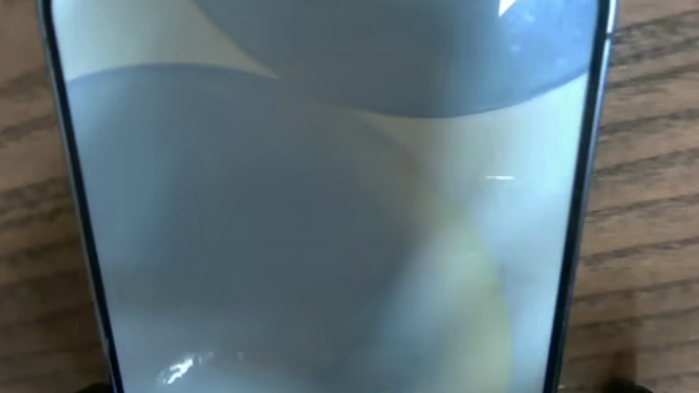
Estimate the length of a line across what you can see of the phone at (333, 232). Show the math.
Actual size ≈ 7.6 cm
Endpoints: (82, 232), (578, 232)
Size in the image = 578 - 82 = 496 px
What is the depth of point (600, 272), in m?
0.09
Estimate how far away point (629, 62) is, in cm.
7.6
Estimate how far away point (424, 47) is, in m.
0.07
